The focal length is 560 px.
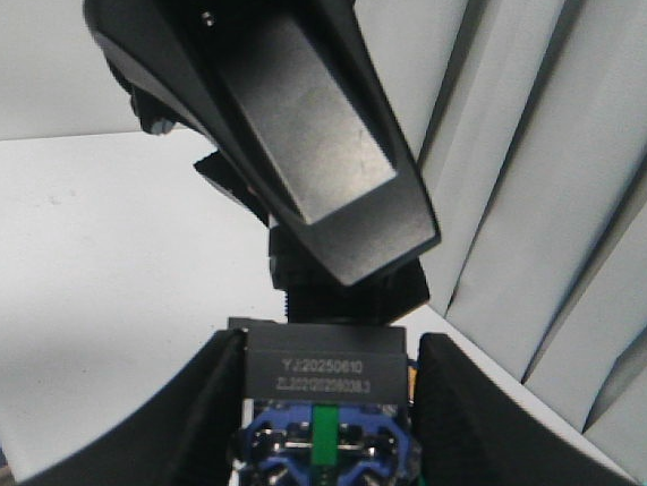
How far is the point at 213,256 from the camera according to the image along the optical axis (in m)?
0.69

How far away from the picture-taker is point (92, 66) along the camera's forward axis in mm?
796

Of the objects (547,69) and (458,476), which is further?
(547,69)

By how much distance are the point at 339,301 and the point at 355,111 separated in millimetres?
41

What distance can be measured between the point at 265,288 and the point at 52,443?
0.934 feet

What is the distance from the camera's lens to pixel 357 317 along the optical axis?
12.0 centimetres

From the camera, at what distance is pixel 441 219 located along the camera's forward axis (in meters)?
0.66

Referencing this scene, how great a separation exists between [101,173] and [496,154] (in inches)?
20.45

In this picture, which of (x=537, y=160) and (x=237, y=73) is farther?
(x=537, y=160)

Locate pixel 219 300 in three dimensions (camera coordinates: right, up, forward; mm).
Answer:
(-117, -65, 630)

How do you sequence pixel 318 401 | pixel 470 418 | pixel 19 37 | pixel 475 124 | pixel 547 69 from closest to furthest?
pixel 470 418 → pixel 318 401 → pixel 547 69 → pixel 475 124 → pixel 19 37

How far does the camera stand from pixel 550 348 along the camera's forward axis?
59.8cm

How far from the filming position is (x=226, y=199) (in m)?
0.80

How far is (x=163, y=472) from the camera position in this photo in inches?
2.87

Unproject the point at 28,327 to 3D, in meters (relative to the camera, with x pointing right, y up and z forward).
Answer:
(-0.275, -0.079, 0.531)

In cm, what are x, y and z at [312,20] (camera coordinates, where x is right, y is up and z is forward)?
(-0.2, 4.3, 10.8)

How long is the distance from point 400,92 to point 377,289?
579 millimetres

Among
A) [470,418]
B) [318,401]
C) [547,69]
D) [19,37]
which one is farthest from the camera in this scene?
[19,37]

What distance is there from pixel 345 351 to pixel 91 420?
42.5 centimetres

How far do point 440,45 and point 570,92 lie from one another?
0.16 m

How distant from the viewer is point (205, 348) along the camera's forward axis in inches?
4.56

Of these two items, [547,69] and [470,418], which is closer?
[470,418]

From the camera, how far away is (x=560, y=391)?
1.982ft
